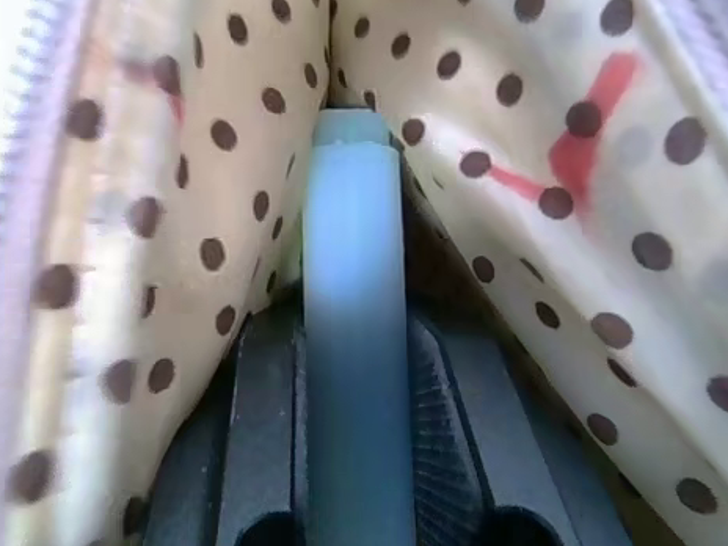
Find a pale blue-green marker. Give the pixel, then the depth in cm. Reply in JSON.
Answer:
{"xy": [355, 232], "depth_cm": 8.1}

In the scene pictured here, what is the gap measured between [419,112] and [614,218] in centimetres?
3.0

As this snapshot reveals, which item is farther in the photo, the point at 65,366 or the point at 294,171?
the point at 294,171

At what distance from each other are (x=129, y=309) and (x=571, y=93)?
49 millimetres

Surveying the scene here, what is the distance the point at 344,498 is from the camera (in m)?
0.074

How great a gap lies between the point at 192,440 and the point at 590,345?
0.143 feet

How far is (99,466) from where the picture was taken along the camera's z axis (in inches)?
2.27

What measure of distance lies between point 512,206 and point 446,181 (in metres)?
0.011

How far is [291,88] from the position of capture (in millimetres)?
82

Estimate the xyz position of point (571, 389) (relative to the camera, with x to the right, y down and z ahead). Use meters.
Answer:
(0.023, 0.013, 0.072)

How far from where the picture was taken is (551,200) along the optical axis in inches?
2.69

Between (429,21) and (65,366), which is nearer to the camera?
(65,366)

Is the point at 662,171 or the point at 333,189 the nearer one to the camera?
the point at 662,171

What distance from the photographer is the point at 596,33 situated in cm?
6.0

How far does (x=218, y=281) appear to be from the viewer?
0.231 feet

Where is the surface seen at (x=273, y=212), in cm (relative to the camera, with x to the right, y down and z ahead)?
(-1.2, -0.8, 8.0)

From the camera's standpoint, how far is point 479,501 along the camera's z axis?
0.191 feet

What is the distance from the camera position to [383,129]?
8.4 centimetres
